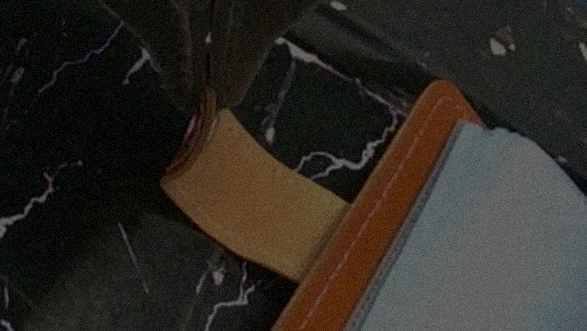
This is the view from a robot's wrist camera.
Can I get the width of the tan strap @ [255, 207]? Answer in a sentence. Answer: I'd estimate 2.2 cm.
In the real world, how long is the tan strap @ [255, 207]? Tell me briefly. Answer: Around 3.5 cm long.
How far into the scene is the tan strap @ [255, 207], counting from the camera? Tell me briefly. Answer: 15.7 cm.
